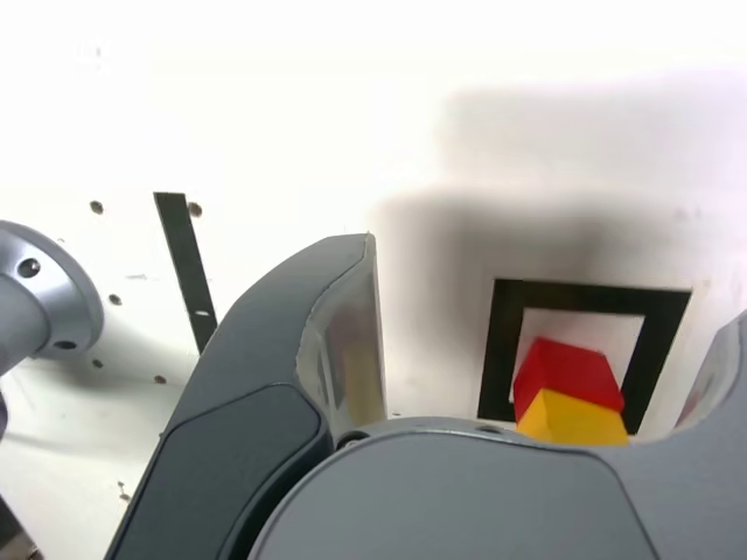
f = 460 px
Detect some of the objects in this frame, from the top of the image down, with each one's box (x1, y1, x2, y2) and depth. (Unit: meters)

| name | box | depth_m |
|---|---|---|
| gray metal flange | [0, 222, 104, 376] | 0.288 |
| red block | [514, 337, 624, 422] | 0.237 |
| yellow block | [517, 388, 628, 446] | 0.212 |

